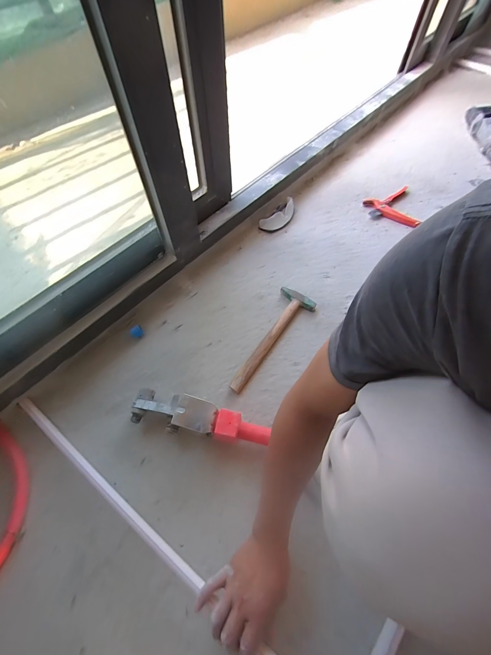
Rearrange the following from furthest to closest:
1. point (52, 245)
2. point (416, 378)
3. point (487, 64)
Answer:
point (487, 64) → point (52, 245) → point (416, 378)

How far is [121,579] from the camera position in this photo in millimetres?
498

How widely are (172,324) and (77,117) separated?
1294mm

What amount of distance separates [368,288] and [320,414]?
20.4cm

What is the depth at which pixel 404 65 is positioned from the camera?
3.960 feet

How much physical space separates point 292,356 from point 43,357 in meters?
0.55

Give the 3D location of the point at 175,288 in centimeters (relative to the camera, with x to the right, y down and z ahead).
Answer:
(-18.8, -10.4, 78.0)

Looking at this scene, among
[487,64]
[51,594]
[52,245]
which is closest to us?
[51,594]

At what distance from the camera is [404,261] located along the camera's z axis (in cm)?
21.2

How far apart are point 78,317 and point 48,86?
1.33 meters

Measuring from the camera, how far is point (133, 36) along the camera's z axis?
0.42 meters

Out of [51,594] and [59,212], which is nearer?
[51,594]

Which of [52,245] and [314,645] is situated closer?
[314,645]

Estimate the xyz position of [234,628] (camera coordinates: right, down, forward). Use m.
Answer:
(-0.015, 0.430, 0.413)

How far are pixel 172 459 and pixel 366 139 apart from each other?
4.351ft

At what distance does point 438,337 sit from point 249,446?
1.487ft

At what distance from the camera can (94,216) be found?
3.198 feet

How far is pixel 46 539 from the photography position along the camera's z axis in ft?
1.70

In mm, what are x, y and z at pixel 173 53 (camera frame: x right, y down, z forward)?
(-131, -498, 525)

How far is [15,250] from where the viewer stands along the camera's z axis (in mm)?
909

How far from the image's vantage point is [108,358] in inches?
26.04

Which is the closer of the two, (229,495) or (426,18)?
(229,495)

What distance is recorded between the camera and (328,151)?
39.49 inches
